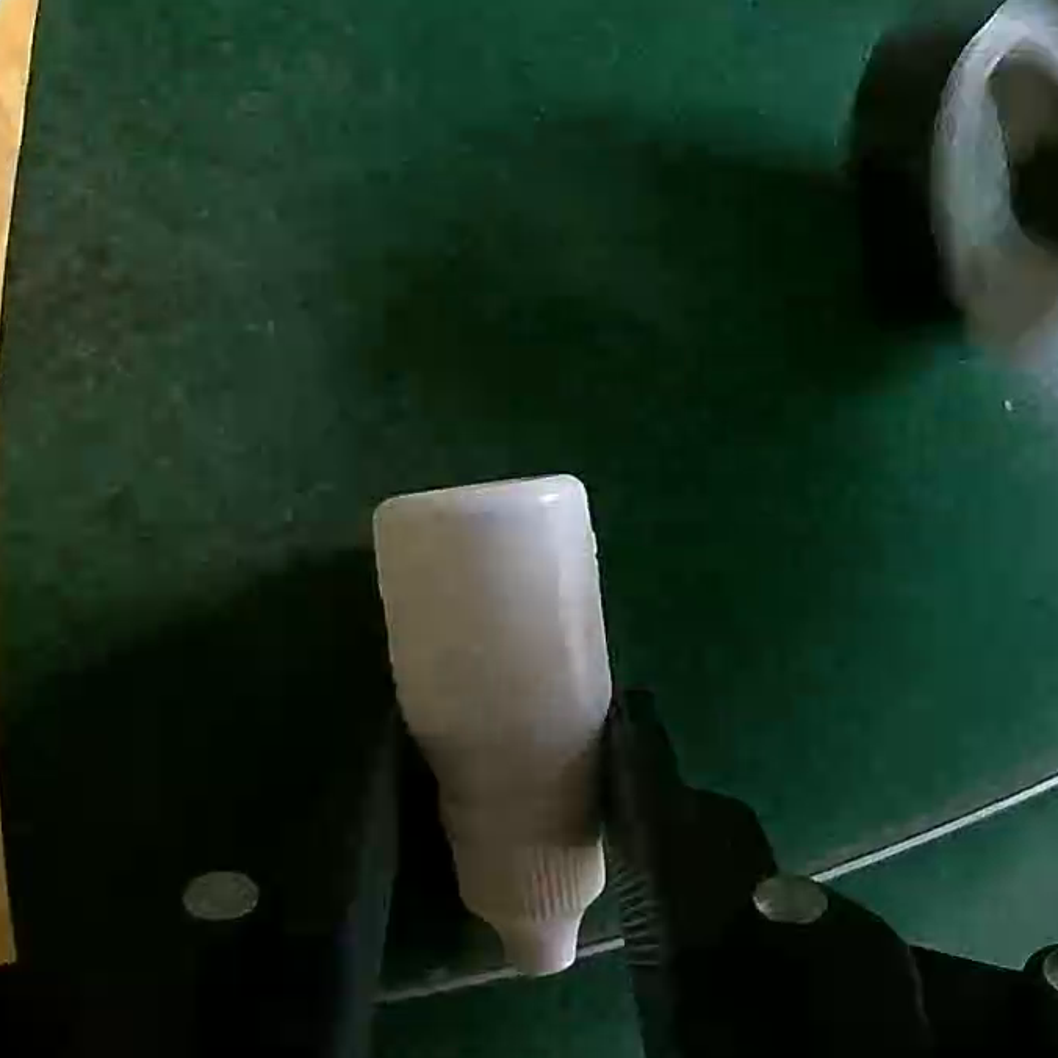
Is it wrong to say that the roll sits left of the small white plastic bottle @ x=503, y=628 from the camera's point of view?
yes
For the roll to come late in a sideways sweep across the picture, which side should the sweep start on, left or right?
left
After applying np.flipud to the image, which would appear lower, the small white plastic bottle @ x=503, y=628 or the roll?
the roll
